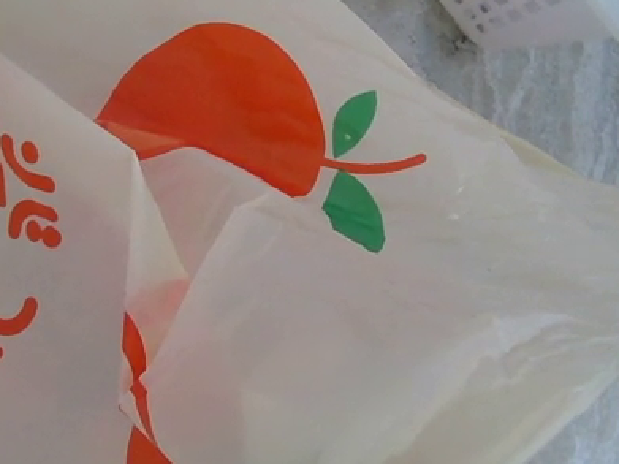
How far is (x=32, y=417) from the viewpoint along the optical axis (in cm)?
24.0

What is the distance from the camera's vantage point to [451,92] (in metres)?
0.35

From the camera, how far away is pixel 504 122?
36.6cm

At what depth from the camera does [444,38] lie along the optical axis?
13.88 inches

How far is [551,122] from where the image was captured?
1.258 ft

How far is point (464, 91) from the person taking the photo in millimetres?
355

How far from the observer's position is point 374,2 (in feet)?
1.09

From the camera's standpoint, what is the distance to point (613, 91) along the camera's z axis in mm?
411
